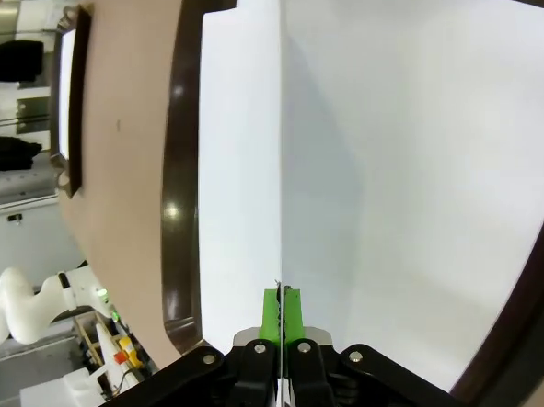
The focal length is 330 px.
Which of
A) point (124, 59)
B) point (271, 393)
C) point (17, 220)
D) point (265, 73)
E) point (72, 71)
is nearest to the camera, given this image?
point (271, 393)

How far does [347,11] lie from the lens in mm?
149

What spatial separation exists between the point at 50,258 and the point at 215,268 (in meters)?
4.812

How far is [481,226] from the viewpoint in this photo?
12.1 cm

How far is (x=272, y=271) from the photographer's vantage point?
22.1 centimetres

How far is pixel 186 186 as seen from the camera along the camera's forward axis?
10.70 inches

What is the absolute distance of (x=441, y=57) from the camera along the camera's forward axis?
0.121 m

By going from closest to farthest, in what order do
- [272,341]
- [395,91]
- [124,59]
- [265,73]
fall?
[272,341] < [395,91] < [265,73] < [124,59]

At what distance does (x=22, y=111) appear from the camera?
3.103 meters

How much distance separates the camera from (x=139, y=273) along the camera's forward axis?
43.2cm

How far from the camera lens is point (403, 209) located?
14.8 cm

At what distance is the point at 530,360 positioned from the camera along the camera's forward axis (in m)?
0.102

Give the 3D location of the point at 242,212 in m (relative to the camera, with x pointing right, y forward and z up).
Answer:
(-0.021, 0.231, -0.006)

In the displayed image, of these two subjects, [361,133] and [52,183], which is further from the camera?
[52,183]

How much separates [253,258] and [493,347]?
16.4 centimetres

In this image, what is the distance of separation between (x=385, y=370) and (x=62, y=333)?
4.372 m

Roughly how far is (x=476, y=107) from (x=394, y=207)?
0.061 m

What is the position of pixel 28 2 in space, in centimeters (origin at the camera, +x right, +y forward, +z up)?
(-291.8, 262.6, 239.9)

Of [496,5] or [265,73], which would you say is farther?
[265,73]

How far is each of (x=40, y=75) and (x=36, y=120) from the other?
21.90 inches

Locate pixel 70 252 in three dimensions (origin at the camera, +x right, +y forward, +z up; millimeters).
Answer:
(-2881, 4118, -684)

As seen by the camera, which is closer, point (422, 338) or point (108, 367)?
point (422, 338)

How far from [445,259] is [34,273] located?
16.553 ft
